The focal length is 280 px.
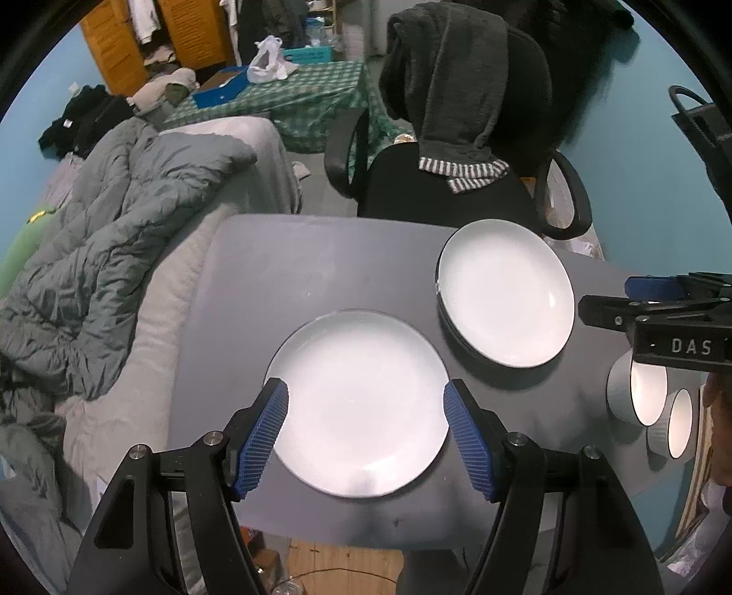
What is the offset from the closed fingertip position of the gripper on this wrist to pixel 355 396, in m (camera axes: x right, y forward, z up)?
(-0.008, 0.125, -0.047)

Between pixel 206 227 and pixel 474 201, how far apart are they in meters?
0.678

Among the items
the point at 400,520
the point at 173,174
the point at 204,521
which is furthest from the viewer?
the point at 173,174

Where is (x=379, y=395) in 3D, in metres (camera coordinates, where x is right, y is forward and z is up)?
(0.014, 0.256, -0.082)

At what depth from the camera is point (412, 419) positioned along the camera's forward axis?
245 mm

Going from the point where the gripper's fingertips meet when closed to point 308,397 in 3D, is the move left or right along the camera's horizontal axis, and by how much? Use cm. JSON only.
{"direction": "left", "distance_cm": 5.2}

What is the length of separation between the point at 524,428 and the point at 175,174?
891mm

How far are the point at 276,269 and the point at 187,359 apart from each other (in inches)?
5.76

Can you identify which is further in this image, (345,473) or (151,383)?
(151,383)

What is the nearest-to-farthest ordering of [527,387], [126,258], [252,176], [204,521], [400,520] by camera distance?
[204,521] → [400,520] → [527,387] → [126,258] → [252,176]

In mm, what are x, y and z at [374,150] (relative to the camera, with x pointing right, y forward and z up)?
(49, 1190, 756)

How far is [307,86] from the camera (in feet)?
3.225

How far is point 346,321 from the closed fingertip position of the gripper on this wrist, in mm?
134

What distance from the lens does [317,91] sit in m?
0.974

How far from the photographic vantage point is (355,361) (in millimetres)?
264

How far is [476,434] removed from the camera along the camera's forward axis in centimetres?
7.8

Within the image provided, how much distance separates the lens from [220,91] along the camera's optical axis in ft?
3.000

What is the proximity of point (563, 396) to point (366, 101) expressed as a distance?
1.358m

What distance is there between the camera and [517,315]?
0.280 m

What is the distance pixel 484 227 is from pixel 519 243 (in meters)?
0.051

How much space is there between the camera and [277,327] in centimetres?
28.3

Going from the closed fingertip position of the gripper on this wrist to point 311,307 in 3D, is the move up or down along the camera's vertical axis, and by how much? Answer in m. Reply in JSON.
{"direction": "up", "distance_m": 0.036}

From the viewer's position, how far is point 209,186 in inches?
23.45

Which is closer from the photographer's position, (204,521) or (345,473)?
(204,521)

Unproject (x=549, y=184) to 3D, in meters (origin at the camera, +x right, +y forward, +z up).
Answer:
(0.769, 0.899, 0.516)

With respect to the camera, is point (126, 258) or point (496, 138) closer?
point (126, 258)

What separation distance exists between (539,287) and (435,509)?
26.8 cm
